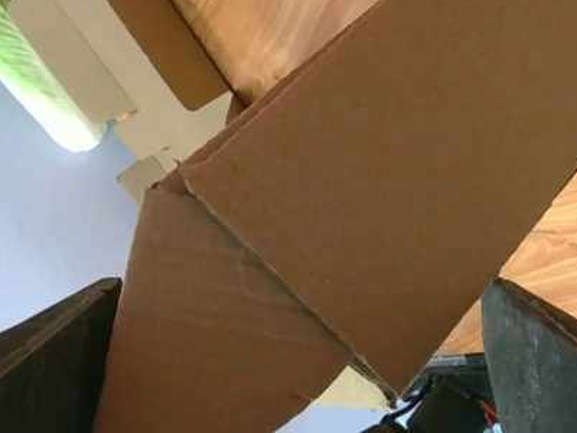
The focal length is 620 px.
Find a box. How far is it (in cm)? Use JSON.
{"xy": [333, 228], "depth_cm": 12.3}
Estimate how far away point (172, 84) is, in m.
0.465
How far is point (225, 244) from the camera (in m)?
0.121
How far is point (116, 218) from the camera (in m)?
0.865
